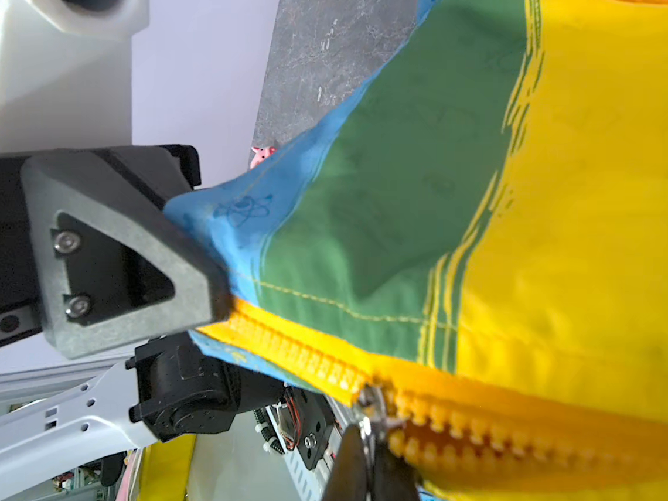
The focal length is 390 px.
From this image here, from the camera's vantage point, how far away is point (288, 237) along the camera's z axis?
0.316 ft

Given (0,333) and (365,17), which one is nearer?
(0,333)

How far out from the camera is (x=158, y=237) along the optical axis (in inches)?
4.65

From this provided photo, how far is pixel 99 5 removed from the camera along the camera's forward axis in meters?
0.125

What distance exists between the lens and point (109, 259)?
0.452ft

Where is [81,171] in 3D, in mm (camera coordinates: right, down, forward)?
(-79, -24, 131)

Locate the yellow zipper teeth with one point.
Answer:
(286,354)

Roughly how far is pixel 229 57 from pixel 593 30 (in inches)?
19.45

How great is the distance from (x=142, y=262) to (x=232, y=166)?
496 mm

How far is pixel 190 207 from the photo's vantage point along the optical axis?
12.5 cm

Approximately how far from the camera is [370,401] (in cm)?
7.8

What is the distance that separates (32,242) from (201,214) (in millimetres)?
64

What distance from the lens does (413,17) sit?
0.938 ft

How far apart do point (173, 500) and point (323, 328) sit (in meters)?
0.935

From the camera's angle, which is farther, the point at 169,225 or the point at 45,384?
the point at 45,384

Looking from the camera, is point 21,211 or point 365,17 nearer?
point 21,211

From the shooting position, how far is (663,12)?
0.420ft

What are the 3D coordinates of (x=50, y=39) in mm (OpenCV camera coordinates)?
(-87, -62, 126)
